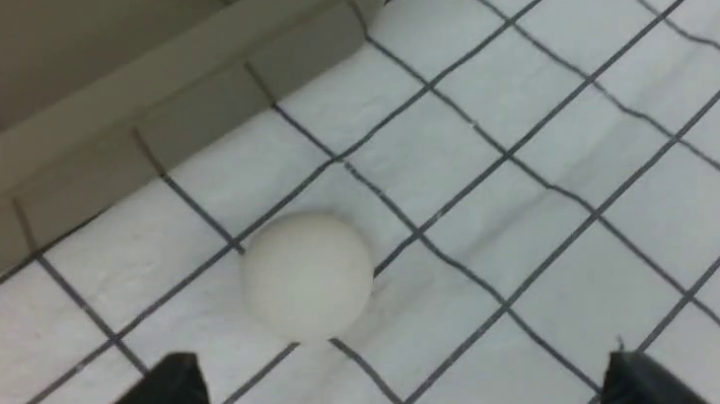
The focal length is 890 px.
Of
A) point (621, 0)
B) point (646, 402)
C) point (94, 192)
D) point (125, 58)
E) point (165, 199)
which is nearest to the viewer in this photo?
point (646, 402)

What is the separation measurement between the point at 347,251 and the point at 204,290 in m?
0.051

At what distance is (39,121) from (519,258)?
6.30 inches

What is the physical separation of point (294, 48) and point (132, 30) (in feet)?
0.270

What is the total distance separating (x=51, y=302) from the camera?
0.283 m

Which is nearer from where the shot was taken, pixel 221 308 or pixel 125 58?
pixel 221 308

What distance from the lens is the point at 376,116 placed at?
1.065 ft

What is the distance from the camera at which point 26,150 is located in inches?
8.18

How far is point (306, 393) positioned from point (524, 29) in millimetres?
169

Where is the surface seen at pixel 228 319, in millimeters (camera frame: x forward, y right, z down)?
(283, -42, 37)

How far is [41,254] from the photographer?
11.49 inches

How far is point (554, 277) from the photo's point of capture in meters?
0.296

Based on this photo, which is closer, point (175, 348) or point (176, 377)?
point (176, 377)

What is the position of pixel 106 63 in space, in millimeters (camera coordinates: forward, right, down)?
(327, -92, -50)

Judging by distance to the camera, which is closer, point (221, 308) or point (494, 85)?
point (221, 308)

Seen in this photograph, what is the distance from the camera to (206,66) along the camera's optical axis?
0.730 feet

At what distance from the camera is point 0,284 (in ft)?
0.936

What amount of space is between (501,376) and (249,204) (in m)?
0.102

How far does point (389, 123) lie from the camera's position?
0.323 meters

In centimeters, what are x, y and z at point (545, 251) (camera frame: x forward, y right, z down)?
(30.0, 6.3, 1.7)

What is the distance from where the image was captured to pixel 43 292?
0.285 m

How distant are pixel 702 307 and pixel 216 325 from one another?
0.159 m

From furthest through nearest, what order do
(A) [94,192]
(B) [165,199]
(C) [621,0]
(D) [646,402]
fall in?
(C) [621,0]
(B) [165,199]
(A) [94,192]
(D) [646,402]
